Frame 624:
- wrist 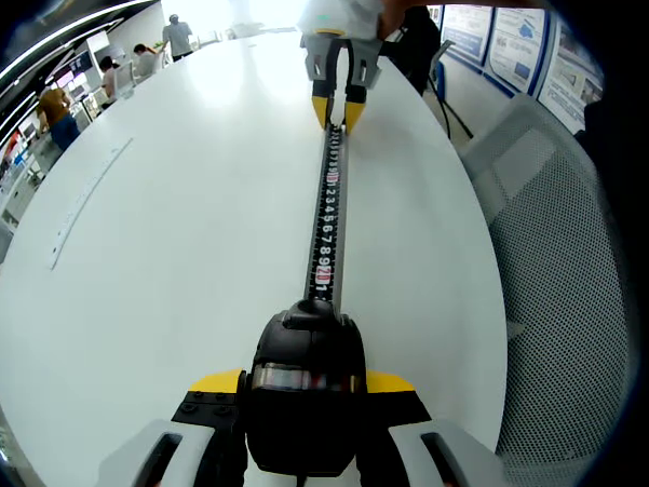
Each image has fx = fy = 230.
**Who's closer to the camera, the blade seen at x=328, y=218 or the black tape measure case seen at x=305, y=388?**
The black tape measure case

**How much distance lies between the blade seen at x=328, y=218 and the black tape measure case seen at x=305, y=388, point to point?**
Roughly 15.2 centimetres

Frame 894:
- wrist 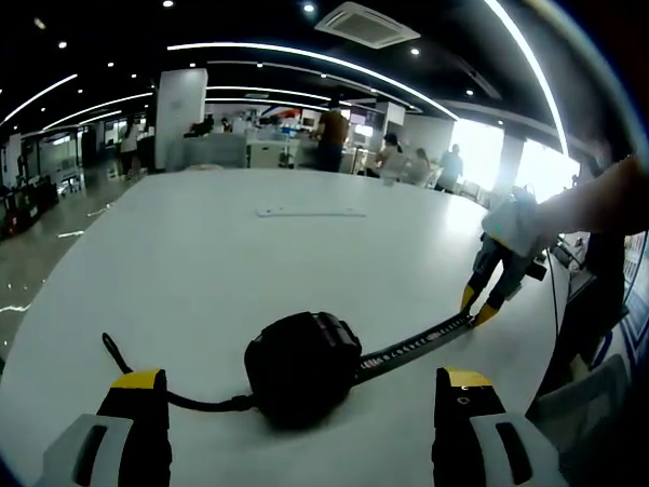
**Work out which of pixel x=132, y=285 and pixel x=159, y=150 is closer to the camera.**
Pixel x=132, y=285

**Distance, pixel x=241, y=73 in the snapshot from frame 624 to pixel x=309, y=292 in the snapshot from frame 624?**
Roughly 60.7 centimetres

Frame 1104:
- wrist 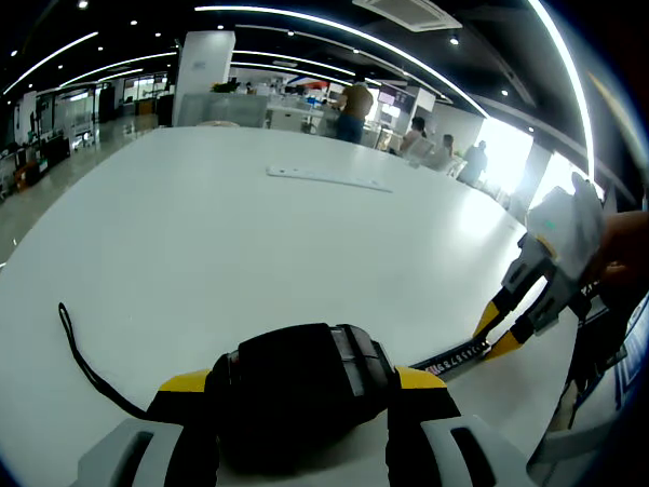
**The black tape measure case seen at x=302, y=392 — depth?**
Roughly 6.6 centimetres

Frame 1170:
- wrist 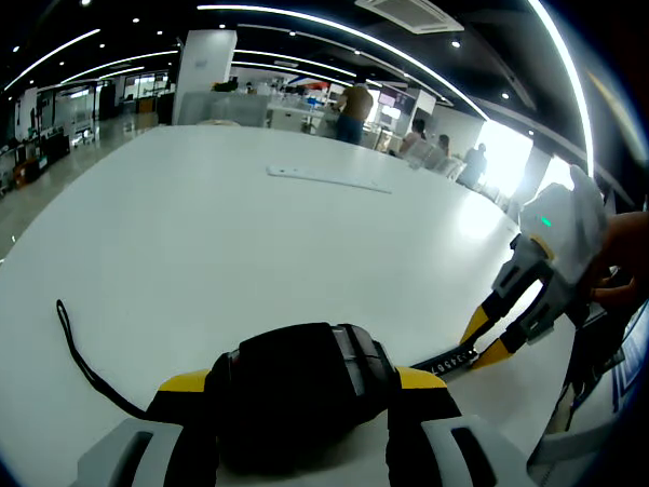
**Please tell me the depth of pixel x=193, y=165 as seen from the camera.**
Roughly 38.4 centimetres

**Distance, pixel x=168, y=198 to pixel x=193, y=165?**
Roughly 14.8 centimetres

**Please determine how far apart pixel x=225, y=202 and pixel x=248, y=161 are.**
Roughly 20.2 centimetres

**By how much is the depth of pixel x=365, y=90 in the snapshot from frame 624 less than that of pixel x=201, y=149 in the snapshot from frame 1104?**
26.7 centimetres

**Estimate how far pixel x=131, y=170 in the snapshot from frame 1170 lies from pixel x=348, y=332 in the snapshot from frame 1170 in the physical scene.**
Roughly 49.9 centimetres

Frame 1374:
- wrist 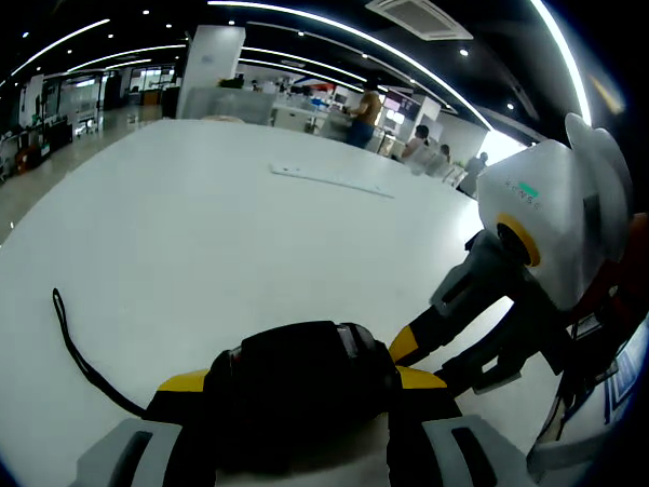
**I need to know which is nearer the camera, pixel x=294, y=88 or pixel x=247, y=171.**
Pixel x=247, y=171

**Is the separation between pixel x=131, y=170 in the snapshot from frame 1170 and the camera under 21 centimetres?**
No

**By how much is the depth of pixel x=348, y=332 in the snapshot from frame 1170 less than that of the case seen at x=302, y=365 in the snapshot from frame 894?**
3.9 centimetres

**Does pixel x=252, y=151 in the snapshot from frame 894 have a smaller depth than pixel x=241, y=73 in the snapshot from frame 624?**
No

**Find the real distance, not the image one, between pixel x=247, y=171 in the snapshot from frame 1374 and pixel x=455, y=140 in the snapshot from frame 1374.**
Roughly 658.6 centimetres

